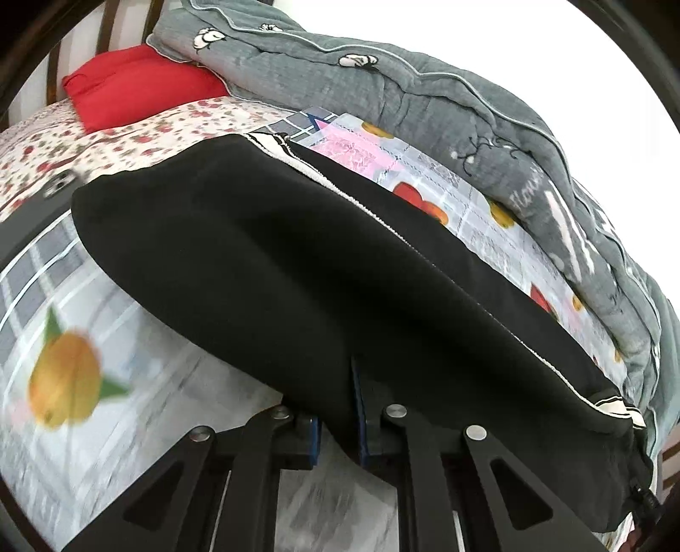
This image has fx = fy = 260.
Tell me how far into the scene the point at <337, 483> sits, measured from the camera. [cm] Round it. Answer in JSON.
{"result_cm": 10}
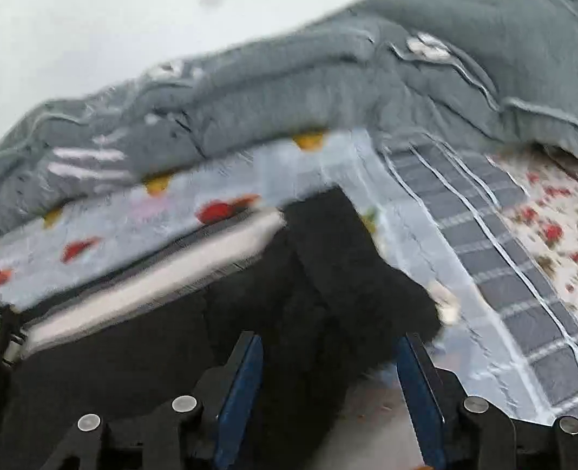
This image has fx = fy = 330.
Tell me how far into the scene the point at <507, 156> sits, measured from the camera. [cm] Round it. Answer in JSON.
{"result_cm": 38}
